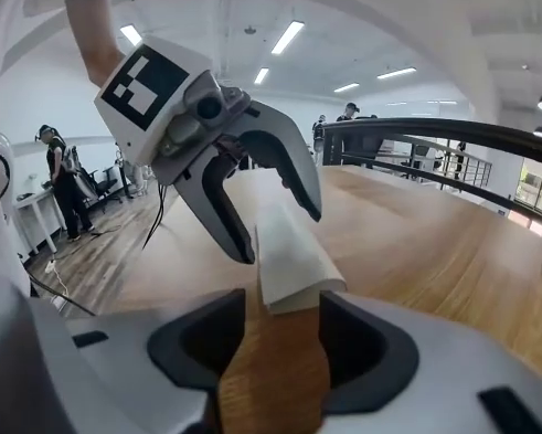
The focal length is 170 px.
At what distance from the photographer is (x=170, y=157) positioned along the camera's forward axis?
0.414ft

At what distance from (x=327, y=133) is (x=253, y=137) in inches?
52.26

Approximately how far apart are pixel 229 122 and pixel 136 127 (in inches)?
2.89

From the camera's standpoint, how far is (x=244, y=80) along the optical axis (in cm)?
471.4

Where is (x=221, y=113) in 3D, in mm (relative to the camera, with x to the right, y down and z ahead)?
(-40, -81, 115)

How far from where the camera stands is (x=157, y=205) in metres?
2.482

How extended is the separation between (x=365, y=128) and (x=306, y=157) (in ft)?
3.436

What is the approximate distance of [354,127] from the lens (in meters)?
0.949

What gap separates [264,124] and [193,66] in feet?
0.245

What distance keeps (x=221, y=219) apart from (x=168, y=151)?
7.4 centimetres

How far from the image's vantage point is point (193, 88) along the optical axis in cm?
10.0

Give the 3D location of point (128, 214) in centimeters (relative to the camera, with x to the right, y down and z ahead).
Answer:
(-224.1, -1.7, 218.5)

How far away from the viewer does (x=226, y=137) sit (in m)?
0.132

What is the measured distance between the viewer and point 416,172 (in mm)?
669

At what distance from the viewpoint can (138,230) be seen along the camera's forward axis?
173.7cm

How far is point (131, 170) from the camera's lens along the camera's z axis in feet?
9.047

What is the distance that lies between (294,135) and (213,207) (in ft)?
0.301

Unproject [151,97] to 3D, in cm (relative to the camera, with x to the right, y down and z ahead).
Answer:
(-9.2, -9.0, 9.5)
